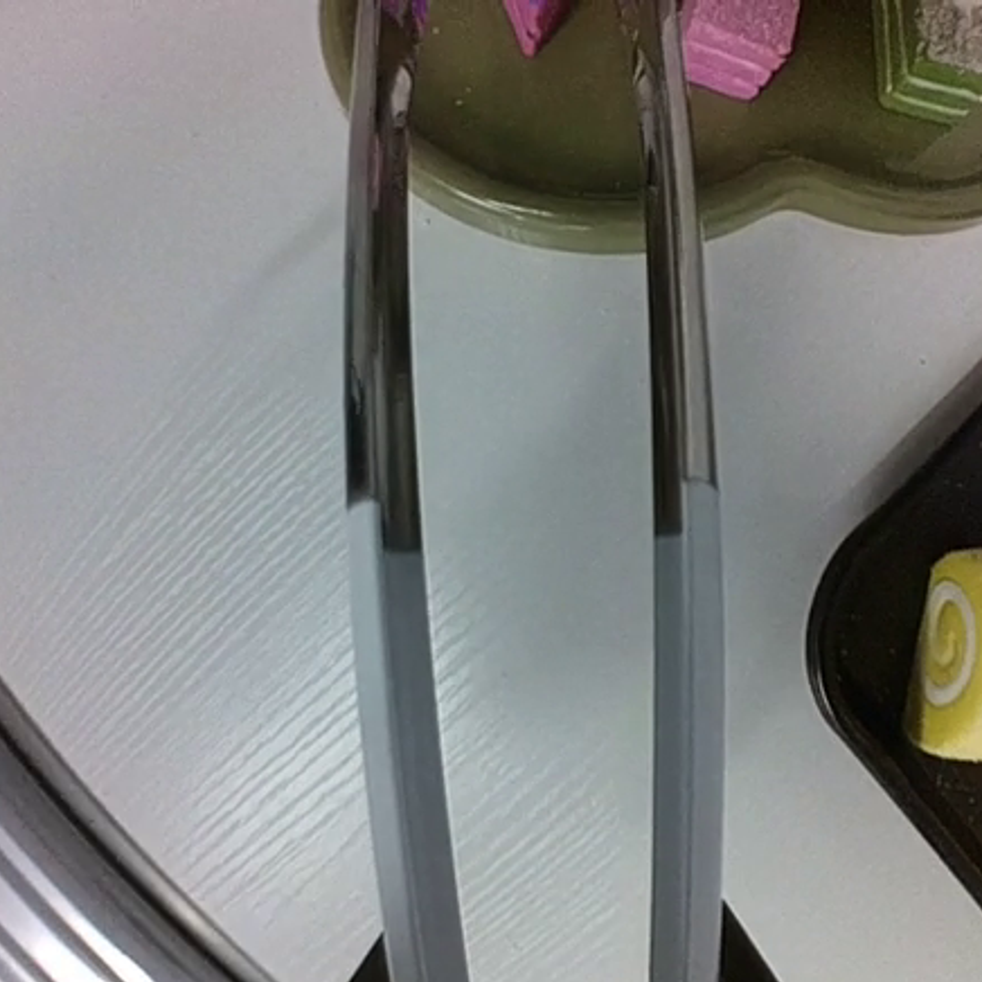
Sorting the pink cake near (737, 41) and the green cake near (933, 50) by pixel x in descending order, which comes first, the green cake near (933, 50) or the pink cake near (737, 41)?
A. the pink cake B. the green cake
B

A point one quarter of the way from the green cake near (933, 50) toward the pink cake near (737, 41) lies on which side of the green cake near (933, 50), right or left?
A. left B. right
A

